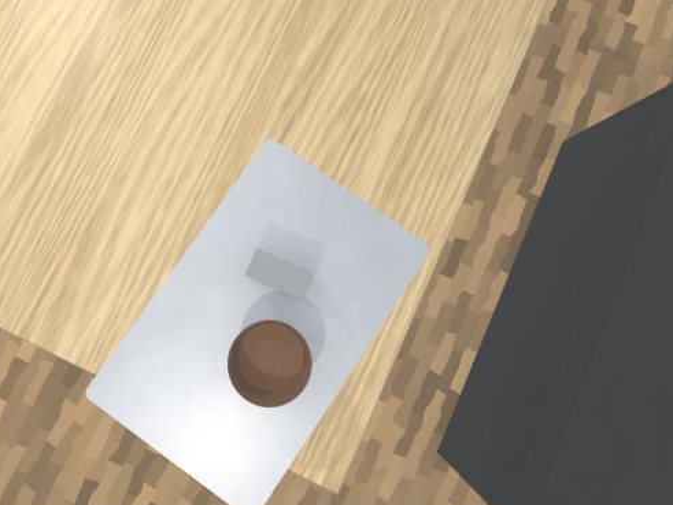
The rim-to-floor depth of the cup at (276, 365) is 60 mm.
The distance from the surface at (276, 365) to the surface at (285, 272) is 118 mm.
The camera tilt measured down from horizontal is 83 degrees.
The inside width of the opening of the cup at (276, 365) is 86 mm.
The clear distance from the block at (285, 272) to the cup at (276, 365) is 29 mm.
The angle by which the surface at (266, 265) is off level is 0 degrees.
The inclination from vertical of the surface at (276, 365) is 90 degrees.
